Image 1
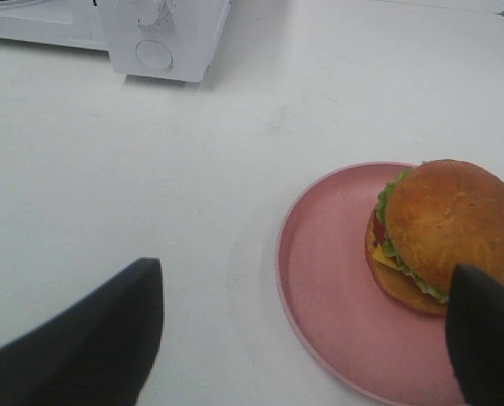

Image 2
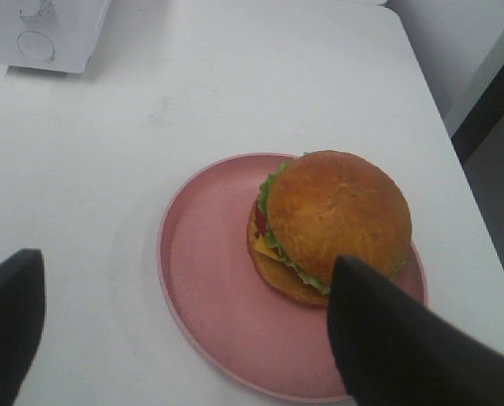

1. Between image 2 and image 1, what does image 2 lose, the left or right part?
Left
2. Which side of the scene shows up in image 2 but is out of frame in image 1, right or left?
Right
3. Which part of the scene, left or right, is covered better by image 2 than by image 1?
Right
